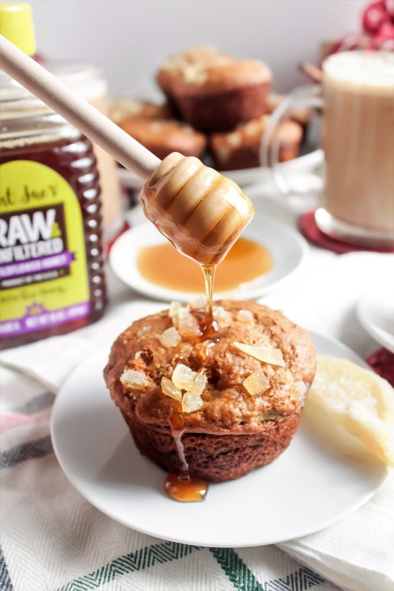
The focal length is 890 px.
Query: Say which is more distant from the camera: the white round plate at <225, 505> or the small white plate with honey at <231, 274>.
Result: The small white plate with honey
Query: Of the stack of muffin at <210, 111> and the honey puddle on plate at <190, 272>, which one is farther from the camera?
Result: The stack of muffin
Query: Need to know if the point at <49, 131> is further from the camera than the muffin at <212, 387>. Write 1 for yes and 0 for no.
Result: 1
